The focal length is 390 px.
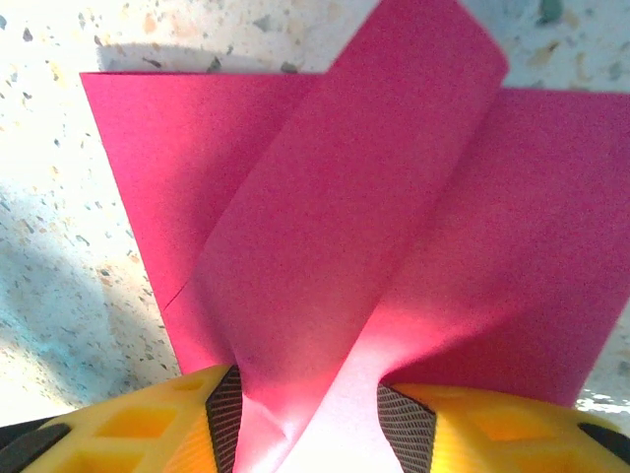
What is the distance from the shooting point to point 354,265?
6.4 centimetres

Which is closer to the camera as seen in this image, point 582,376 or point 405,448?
point 582,376

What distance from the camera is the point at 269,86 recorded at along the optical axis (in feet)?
0.180

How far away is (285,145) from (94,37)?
36mm

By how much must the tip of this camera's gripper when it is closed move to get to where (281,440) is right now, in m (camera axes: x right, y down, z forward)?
(-0.011, 0.018, 0.008)

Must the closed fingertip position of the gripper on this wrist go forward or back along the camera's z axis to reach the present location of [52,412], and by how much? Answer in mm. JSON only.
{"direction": "forward", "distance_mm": 76}

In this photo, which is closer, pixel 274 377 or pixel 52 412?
pixel 274 377

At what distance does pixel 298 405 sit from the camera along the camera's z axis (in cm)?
9.0

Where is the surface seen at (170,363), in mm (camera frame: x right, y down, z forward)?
(-41, 34, 107)

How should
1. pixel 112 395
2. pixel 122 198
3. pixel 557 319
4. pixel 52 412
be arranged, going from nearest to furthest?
pixel 557 319 < pixel 122 198 < pixel 112 395 < pixel 52 412

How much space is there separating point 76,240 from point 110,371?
5.4 centimetres

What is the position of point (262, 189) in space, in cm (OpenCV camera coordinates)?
(-0.9, -0.8, 6.3)

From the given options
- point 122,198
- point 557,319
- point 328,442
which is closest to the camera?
point 557,319

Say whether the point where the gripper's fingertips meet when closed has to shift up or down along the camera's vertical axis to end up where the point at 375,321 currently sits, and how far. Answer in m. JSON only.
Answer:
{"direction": "up", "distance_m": 0.020}

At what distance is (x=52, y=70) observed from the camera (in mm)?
68

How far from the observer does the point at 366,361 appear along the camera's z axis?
76mm

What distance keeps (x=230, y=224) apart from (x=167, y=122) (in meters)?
0.020

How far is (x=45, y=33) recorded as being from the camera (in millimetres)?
64

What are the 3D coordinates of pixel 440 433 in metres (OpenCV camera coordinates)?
(0.022, 0.033, 0.066)

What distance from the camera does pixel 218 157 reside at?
2.48 inches

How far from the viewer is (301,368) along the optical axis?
8.2 centimetres

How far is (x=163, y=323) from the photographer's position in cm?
9.8

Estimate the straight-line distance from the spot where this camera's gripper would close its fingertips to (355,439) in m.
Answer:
0.016

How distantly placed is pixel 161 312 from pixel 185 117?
2.05 inches

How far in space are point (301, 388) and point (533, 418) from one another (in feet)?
0.150

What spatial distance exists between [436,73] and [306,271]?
0.123ft
